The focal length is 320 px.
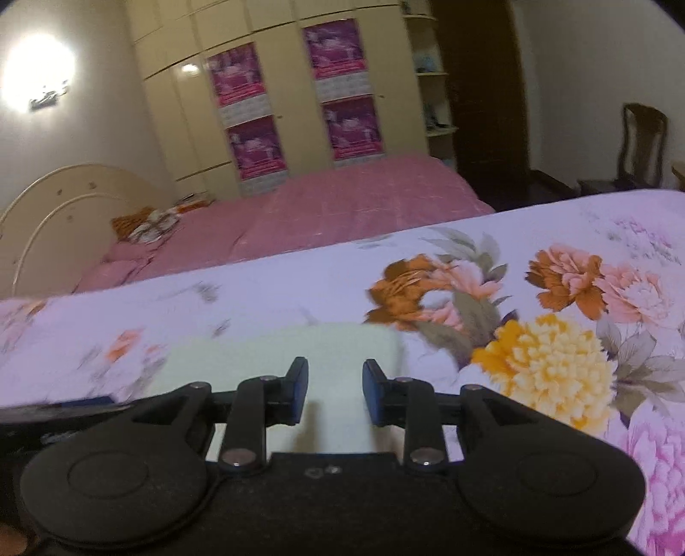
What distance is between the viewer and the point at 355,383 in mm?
186

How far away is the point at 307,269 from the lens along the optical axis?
384 millimetres

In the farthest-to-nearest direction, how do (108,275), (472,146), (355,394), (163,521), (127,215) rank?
(472,146), (127,215), (108,275), (355,394), (163,521)

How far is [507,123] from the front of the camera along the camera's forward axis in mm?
2419

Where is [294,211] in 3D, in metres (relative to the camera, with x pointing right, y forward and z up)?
(-0.180, 1.342, 0.350)

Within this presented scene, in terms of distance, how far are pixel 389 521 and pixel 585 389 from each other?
20.8 centimetres

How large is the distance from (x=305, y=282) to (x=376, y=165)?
62.95 inches

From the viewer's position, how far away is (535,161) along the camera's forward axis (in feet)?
8.585

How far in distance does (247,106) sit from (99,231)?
1400 millimetres

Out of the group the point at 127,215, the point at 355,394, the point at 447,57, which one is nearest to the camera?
the point at 355,394

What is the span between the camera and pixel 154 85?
1874 mm

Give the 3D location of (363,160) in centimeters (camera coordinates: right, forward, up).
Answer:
(20.6, 230.3, 102.3)

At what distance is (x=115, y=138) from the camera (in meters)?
1.628

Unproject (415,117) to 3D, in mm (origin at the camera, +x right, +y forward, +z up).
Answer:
(604, 2110, 1335)

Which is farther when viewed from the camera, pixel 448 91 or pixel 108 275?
pixel 448 91

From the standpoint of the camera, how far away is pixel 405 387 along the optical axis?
9.9cm

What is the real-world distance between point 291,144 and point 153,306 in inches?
85.47

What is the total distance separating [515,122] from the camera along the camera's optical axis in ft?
7.898

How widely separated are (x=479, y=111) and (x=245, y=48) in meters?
2.079

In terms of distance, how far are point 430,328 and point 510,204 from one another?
2.491 m

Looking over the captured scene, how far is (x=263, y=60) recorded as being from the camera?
1.851m

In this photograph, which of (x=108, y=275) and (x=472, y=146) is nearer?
(x=108, y=275)

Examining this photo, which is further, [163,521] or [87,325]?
[87,325]
